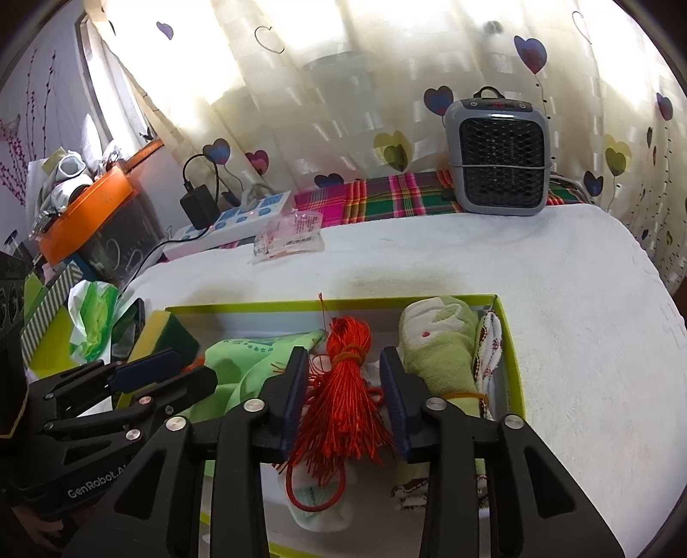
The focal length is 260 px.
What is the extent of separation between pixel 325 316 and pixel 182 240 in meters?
0.355

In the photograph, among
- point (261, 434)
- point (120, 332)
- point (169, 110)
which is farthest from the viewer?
point (169, 110)

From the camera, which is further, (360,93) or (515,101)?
(360,93)

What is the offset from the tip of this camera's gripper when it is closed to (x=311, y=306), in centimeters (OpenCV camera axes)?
(-2.1, -2.4, 4.4)

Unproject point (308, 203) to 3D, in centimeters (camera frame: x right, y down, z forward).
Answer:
(-5.2, -13.3, 39.9)

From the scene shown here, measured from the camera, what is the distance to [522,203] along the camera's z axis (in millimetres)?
227

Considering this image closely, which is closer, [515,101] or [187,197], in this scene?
[515,101]

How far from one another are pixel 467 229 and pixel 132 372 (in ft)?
1.031

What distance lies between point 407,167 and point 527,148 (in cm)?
20.9

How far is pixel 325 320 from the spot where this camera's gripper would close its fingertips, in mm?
50

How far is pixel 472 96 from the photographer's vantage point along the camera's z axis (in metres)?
0.256

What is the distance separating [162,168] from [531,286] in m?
0.628

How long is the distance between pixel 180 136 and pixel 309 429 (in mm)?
482

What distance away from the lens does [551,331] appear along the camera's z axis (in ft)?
0.469

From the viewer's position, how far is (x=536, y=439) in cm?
5.0

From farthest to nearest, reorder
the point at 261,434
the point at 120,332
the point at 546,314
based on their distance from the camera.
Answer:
the point at 120,332, the point at 546,314, the point at 261,434

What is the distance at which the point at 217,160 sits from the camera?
35.4cm

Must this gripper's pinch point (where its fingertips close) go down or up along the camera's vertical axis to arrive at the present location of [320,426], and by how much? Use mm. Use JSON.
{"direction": "down", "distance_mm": 21}

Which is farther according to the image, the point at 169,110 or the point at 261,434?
the point at 169,110

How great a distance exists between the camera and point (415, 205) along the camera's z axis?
0.319 metres

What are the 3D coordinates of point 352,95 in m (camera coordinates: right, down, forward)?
(0.016, -0.268, 0.298)

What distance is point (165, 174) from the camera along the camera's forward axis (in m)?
0.424

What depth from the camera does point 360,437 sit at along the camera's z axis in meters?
0.087

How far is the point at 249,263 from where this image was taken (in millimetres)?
292

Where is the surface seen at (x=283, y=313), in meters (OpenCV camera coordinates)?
(-0.041, 0.018, 0.182)

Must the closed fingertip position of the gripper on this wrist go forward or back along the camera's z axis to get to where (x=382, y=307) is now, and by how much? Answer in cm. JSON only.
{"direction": "forward", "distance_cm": 3.1}

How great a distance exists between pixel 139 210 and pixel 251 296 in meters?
0.472
